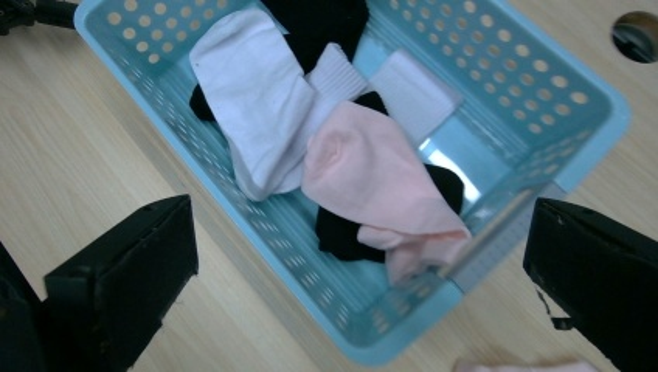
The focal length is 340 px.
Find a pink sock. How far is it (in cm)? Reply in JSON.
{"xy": [367, 182], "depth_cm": 23.6}
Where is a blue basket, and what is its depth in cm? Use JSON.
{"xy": [536, 127], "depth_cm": 24.7}
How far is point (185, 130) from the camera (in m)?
0.24
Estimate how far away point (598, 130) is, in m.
0.19
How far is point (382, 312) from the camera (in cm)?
21.3
